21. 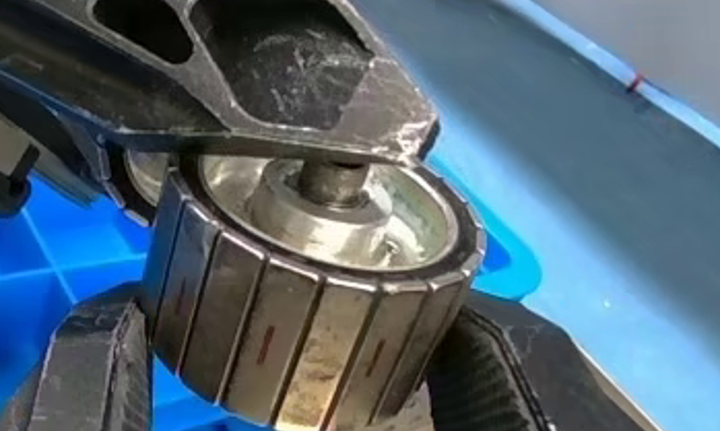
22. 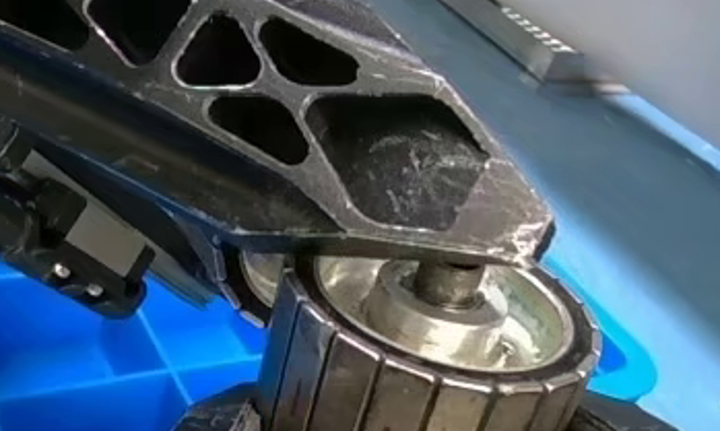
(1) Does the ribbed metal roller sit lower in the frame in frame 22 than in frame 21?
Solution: yes
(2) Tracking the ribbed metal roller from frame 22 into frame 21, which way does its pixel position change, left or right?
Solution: left
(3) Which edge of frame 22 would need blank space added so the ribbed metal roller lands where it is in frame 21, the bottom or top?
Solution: bottom
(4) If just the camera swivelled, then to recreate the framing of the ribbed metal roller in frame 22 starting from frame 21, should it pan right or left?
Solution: left
